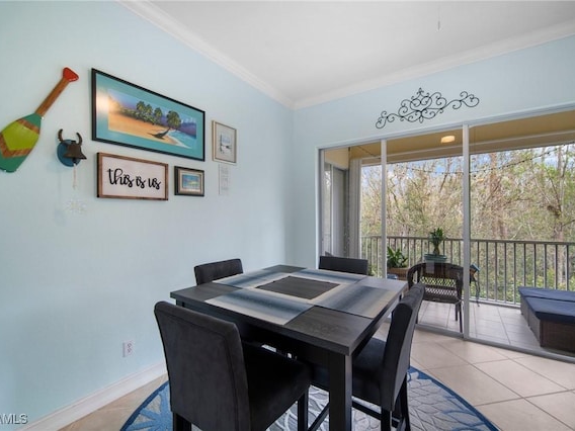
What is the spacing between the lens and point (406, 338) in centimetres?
114

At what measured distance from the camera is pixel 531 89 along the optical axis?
2.33m

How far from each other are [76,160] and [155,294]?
3.63 feet

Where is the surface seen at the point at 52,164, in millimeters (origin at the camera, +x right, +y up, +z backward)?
(-1385, 301, -1493)

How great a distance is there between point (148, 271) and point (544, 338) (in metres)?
3.48

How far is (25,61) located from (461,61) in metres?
3.43

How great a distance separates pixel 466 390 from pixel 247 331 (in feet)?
5.77

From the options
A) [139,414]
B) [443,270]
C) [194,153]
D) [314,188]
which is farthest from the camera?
[314,188]

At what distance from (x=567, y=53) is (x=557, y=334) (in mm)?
2396

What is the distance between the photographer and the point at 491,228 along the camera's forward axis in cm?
267

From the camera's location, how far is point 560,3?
1969 millimetres

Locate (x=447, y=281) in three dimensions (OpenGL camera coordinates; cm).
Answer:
(173, -72, -285)

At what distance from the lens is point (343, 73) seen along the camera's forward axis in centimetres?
291

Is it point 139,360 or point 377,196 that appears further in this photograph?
point 377,196

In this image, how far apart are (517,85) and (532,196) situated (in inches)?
40.3

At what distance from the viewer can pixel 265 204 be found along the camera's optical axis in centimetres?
323

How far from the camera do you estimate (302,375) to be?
4.02 ft

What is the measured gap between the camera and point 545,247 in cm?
247

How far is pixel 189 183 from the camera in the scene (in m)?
2.28

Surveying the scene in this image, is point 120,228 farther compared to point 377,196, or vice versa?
point 377,196

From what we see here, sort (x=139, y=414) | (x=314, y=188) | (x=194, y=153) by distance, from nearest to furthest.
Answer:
(x=139, y=414), (x=194, y=153), (x=314, y=188)

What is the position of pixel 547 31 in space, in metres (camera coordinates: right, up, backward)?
(2.18, 1.54, -2.24)

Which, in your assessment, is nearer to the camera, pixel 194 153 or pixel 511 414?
pixel 511 414
